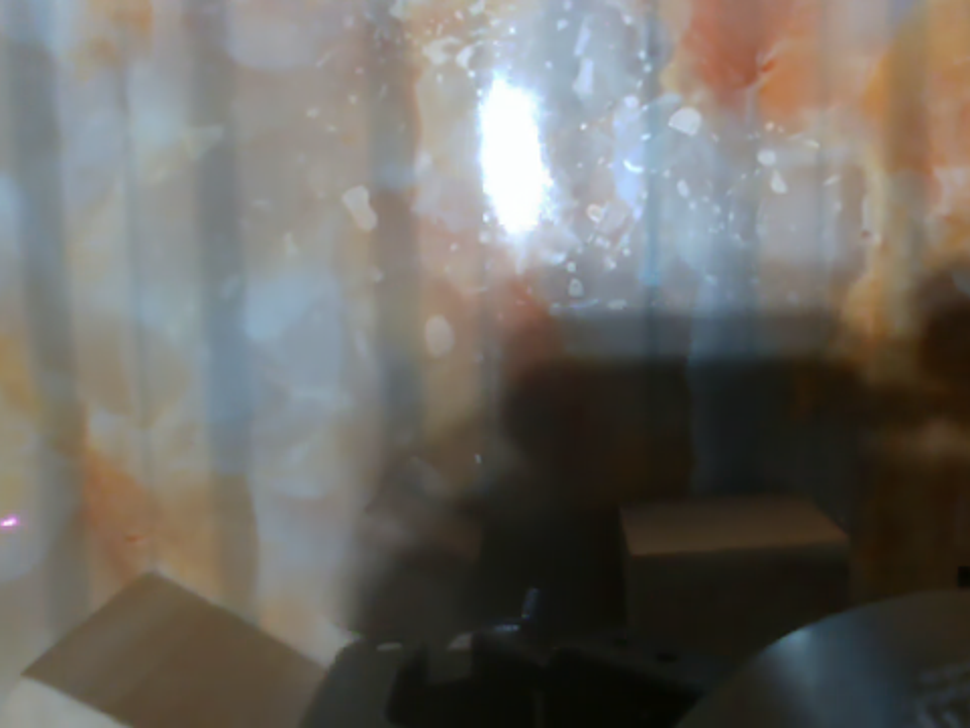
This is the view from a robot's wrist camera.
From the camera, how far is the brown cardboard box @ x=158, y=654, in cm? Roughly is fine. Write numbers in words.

twenty-two centimetres

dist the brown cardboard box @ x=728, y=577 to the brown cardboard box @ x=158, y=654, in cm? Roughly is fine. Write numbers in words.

fourteen centimetres

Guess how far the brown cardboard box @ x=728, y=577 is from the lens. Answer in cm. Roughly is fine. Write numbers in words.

twenty-one centimetres

